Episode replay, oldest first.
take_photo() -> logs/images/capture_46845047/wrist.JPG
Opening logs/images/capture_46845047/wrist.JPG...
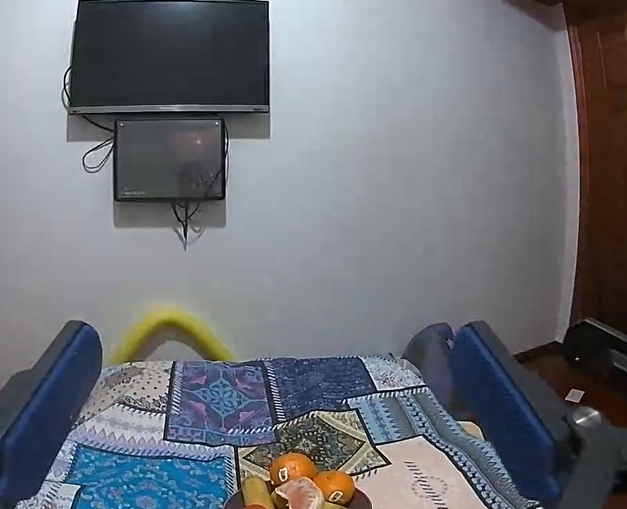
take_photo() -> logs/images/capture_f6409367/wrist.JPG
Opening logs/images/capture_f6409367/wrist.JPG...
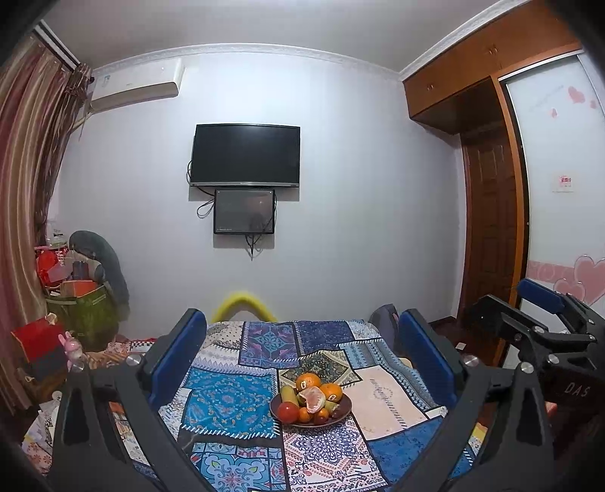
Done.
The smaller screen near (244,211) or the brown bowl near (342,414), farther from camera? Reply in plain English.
Of the smaller screen near (244,211) and the brown bowl near (342,414), the one farther from the camera is the smaller screen.
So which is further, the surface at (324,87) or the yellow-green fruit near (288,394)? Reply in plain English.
As for the surface at (324,87) and the yellow-green fruit near (288,394), the farther away is the surface at (324,87).
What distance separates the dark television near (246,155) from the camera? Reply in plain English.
The camera depth at the dark television near (246,155) is 1.40 meters.
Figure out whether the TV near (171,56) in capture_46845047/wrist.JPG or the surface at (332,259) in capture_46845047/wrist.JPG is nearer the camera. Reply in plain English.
Of the surface at (332,259) in capture_46845047/wrist.JPG and the TV near (171,56) in capture_46845047/wrist.JPG, the lower depth value goes to the TV near (171,56) in capture_46845047/wrist.JPG.
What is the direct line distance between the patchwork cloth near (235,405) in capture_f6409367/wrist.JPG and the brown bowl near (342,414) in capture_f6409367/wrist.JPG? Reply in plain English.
The patchwork cloth near (235,405) in capture_f6409367/wrist.JPG and the brown bowl near (342,414) in capture_f6409367/wrist.JPG sit about 0.26 meters from each other.
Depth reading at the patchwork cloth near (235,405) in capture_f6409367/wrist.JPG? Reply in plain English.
The distance from the camera to the patchwork cloth near (235,405) in capture_f6409367/wrist.JPG is 0.44 meters.
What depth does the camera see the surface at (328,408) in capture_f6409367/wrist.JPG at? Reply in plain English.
From where the picture was taken, the surface at (328,408) in capture_f6409367/wrist.JPG is about 0.42 meters away.
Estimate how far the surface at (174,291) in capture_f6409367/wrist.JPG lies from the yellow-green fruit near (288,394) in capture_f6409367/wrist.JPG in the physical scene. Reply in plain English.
Taking depth into account, the yellow-green fruit near (288,394) in capture_f6409367/wrist.JPG and the surface at (174,291) in capture_f6409367/wrist.JPG are 1.26 meters apart.
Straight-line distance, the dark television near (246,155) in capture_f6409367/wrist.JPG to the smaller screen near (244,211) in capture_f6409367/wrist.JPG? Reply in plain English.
The Euclidean distance from the dark television near (246,155) in capture_f6409367/wrist.JPG to the smaller screen near (244,211) in capture_f6409367/wrist.JPG measures 0.37 meters.
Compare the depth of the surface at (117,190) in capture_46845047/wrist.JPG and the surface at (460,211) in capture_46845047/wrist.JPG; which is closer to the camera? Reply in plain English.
In the depth comparison of the surface at (117,190) in capture_46845047/wrist.JPG and the surface at (460,211) in capture_46845047/wrist.JPG, the closer one is the surface at (117,190) in capture_46845047/wrist.JPG.
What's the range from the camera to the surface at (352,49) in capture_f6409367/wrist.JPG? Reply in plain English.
The range from the camera to the surface at (352,49) in capture_f6409367/wrist.JPG is 1.42 meters.
